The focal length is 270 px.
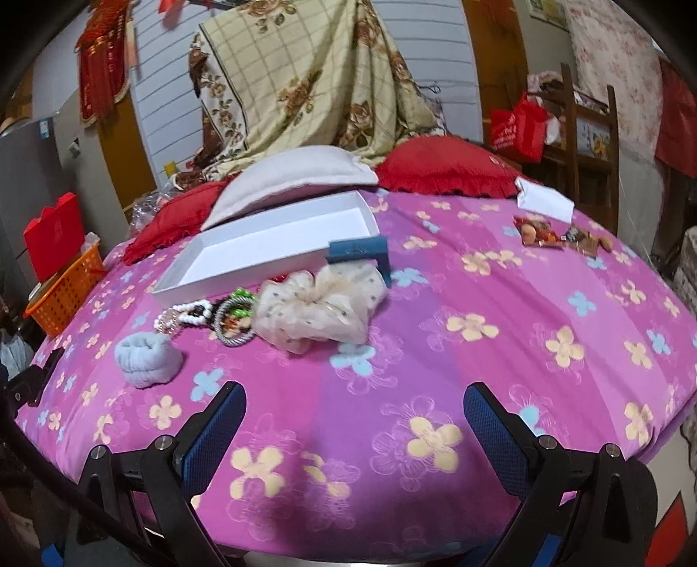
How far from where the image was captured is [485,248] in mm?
312

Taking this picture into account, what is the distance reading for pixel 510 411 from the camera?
0.499ft

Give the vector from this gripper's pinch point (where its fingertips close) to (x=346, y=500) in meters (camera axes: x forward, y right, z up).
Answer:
(0.004, -0.003, -0.078)

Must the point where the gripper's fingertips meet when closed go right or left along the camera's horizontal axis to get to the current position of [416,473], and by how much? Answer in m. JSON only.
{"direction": "right", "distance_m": 0.039}

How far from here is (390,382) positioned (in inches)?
7.65

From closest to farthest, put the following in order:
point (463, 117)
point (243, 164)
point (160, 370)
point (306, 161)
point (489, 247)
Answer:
point (160, 370), point (489, 247), point (306, 161), point (243, 164), point (463, 117)

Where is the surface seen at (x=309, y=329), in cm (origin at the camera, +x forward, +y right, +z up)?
(20.3, -3.2, -1.5)

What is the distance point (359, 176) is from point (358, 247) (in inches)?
13.44

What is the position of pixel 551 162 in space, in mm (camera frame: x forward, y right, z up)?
(767, 845, 622)

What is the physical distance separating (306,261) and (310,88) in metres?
0.995

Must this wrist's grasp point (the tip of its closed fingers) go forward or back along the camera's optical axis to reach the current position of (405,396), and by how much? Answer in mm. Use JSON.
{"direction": "forward", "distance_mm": 54}

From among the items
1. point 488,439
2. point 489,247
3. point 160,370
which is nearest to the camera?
point 488,439

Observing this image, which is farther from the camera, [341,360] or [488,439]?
[341,360]

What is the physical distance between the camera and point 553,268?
26.0 cm

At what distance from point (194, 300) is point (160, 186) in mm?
1334

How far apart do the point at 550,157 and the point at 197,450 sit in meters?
1.318

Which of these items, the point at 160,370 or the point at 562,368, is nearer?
the point at 562,368

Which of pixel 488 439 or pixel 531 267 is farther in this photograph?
pixel 531 267

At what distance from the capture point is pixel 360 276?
0.840 feet

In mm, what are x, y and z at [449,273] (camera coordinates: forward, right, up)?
(284, 110, 41)

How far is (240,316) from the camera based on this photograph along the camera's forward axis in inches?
11.06

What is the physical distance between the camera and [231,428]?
0.089 meters

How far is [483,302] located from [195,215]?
0.697 metres

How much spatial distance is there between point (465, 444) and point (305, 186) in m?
0.561

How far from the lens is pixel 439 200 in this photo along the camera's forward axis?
46.7 cm

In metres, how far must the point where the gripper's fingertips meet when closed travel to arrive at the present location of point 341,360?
0.092

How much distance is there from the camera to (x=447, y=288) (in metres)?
0.264
